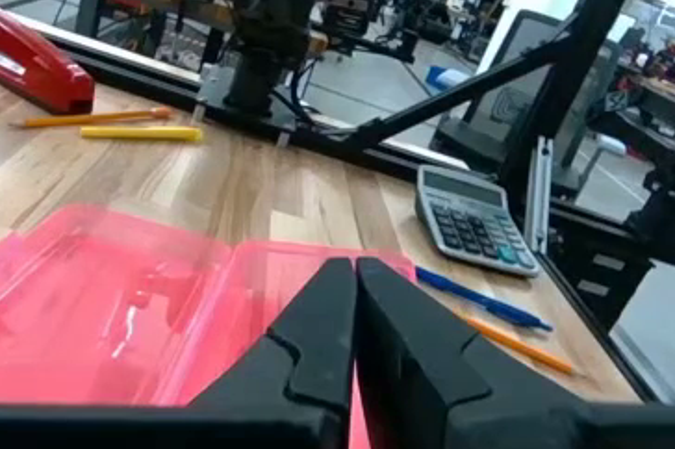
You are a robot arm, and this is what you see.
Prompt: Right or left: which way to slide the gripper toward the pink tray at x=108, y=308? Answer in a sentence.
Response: For the pink tray, it's left.

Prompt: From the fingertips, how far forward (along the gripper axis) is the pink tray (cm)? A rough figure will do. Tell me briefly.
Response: 22 centimeters forward.

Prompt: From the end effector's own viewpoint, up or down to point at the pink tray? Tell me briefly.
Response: In the picture, down.

